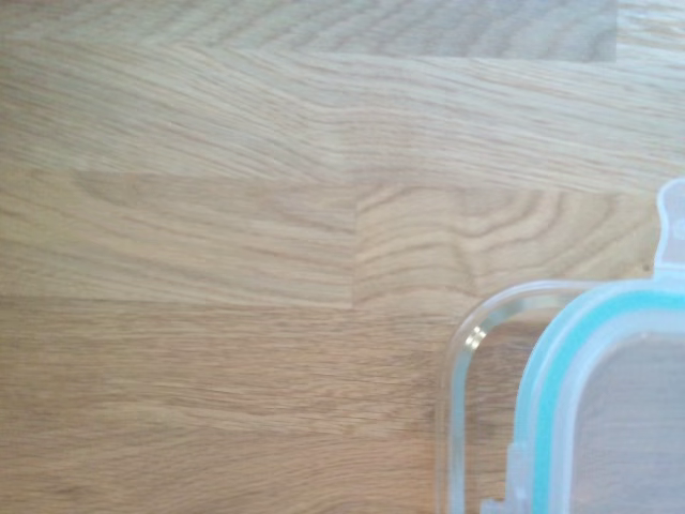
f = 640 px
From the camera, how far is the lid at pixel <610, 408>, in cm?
25.7
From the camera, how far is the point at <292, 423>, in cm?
25.7
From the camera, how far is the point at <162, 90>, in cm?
25.6
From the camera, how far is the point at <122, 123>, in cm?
25.6
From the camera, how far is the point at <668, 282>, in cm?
25.6
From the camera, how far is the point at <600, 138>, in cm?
25.5
